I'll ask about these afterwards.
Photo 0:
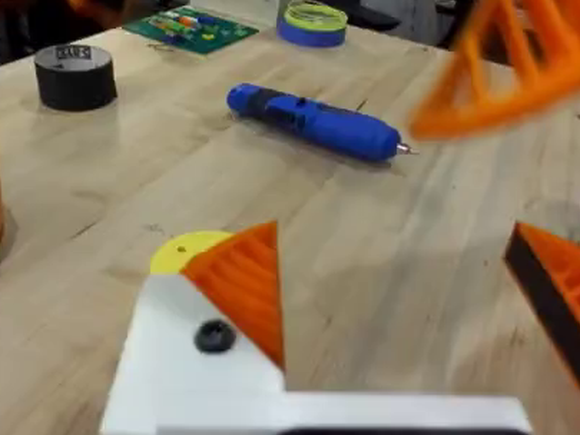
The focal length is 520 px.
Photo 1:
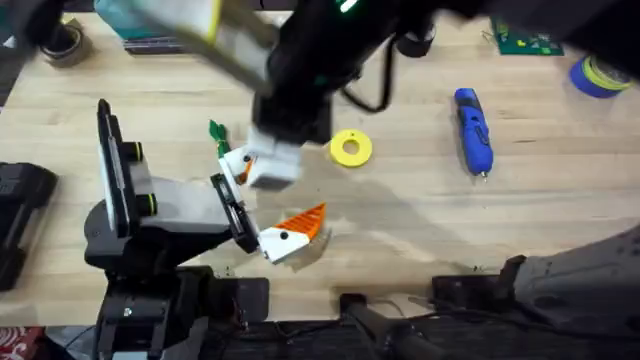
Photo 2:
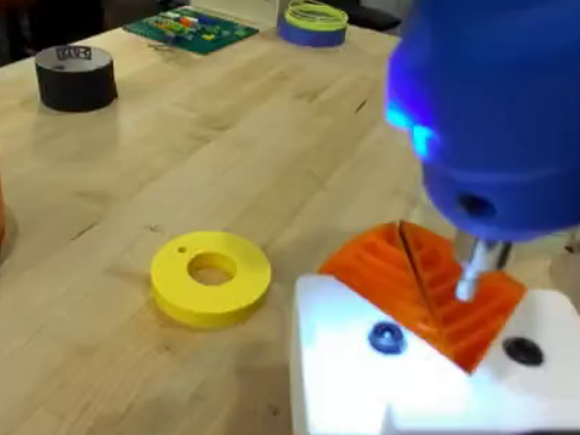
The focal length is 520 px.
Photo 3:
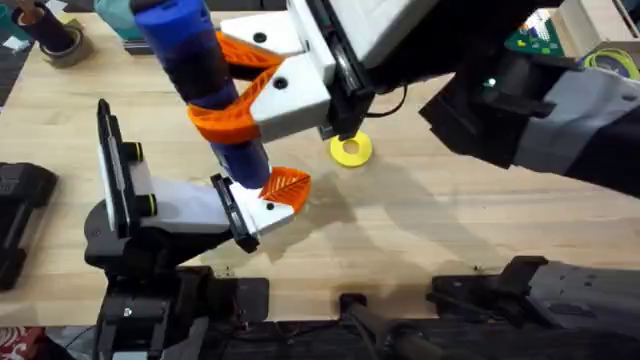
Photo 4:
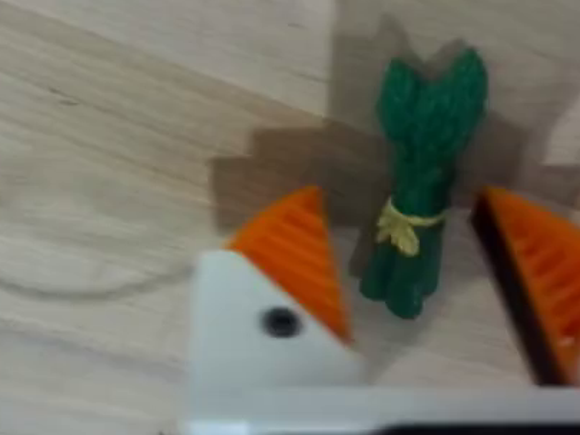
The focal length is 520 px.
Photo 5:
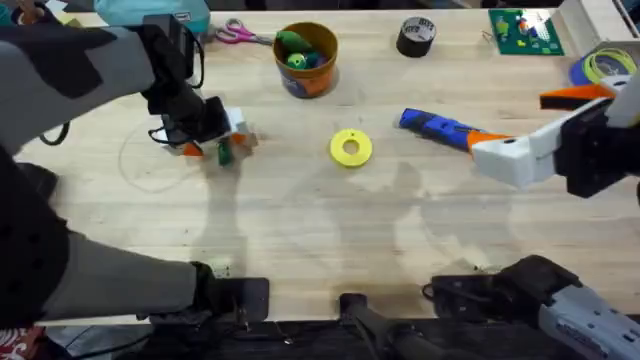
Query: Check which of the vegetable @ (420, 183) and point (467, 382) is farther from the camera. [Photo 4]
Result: Point (467, 382)
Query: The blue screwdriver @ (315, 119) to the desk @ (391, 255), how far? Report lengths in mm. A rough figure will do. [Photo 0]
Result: 193mm
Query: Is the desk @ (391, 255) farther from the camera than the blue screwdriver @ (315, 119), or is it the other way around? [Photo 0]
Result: The blue screwdriver
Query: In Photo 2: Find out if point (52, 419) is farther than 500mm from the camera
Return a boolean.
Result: False
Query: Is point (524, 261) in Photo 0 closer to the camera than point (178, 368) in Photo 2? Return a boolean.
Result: True
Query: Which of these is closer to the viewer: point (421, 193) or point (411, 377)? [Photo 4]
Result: Point (421, 193)
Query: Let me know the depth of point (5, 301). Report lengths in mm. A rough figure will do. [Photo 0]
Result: 356mm
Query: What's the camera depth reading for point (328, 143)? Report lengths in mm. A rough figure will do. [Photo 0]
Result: 579mm
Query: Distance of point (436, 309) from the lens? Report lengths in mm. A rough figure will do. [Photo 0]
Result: 407mm
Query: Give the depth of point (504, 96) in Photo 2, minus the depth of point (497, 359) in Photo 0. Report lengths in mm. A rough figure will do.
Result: -277mm
